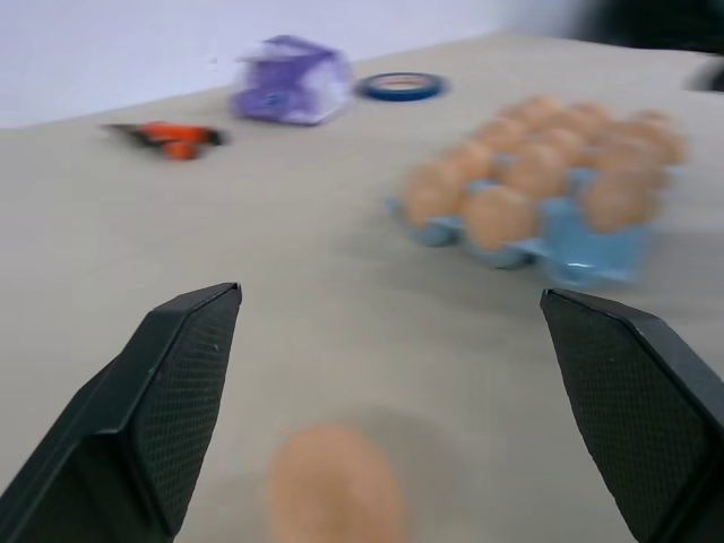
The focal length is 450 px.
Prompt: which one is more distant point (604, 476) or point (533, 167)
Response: point (533, 167)

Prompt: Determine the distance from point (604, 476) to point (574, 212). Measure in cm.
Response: 17.9 cm

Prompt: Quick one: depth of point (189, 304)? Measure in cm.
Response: 7.8 cm

